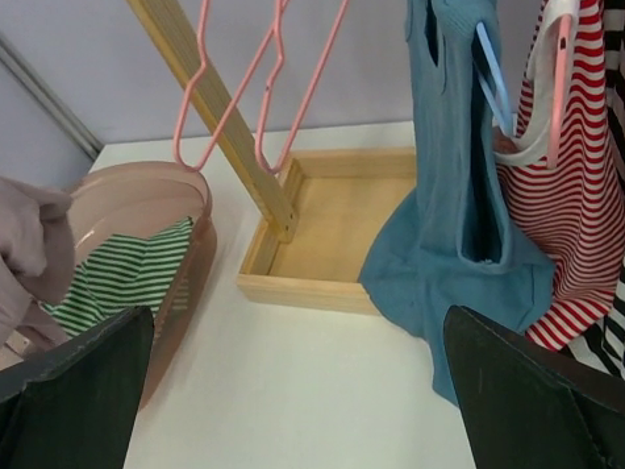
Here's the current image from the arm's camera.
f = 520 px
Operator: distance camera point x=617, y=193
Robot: 36.2 cm
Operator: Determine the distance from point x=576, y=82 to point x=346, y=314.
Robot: 42.8 cm
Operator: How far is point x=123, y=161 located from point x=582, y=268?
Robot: 87.7 cm
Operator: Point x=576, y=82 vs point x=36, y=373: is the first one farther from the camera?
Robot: yep
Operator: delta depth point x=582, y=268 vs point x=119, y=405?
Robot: 28.9 cm
